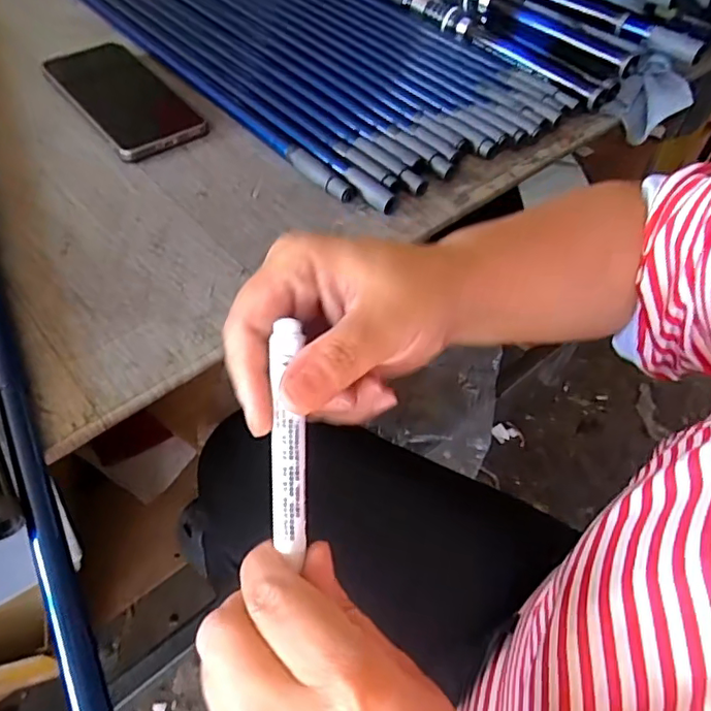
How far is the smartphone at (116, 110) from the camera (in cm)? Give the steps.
Opposite edges: (43, 65), (208, 131)
Actual size across the line of sight: about 15.1 cm
Size in pixels = sqrt((208 - 43)^2 + (131 - 65)^2) = 178 px
Focal length: about 580 px
Depth = focal length * actual size / size in pixels = 580 * 15.1 / 178 = 49.2 cm
